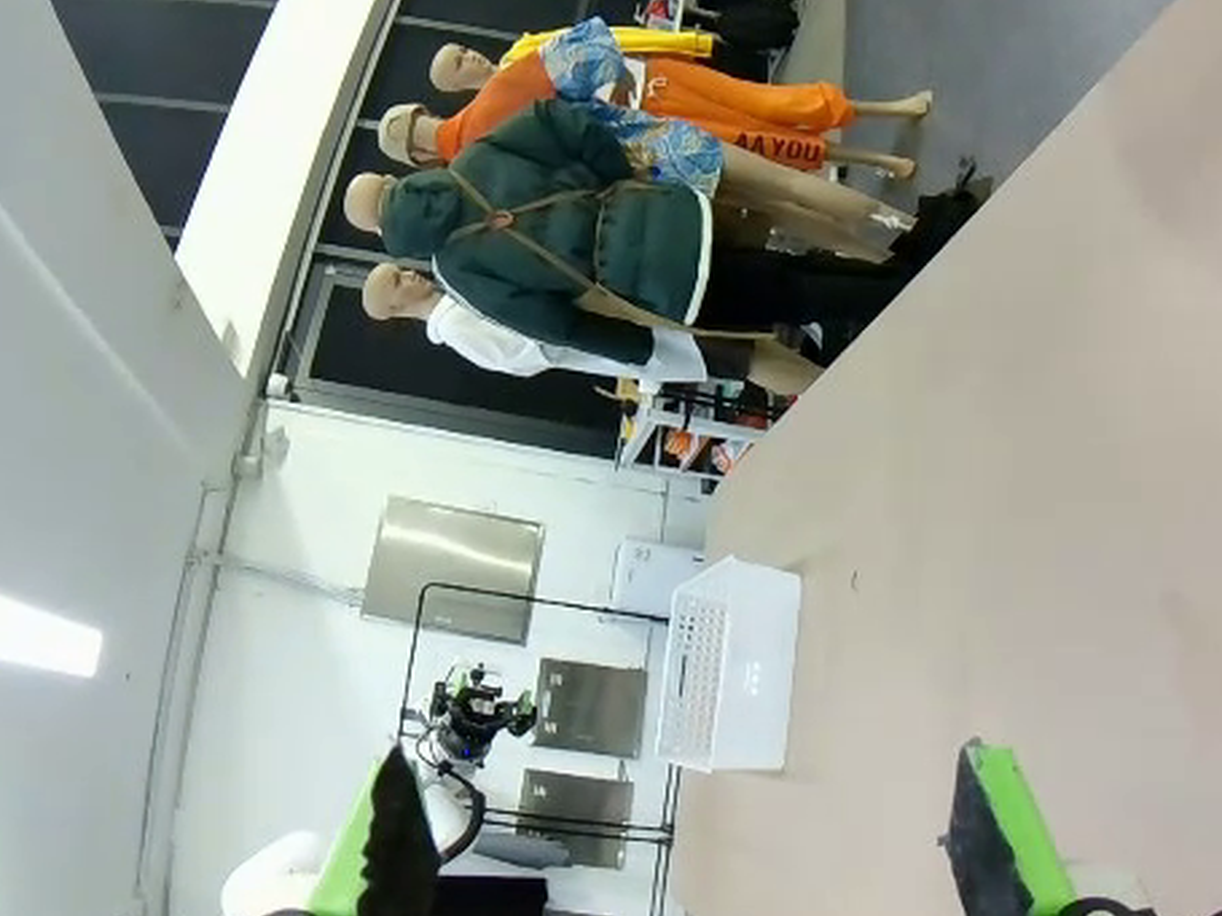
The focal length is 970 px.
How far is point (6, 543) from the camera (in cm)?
220.3
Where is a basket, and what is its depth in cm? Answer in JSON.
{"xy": [737, 611], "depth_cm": 92.1}
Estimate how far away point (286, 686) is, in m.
4.106
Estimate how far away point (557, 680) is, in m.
4.394
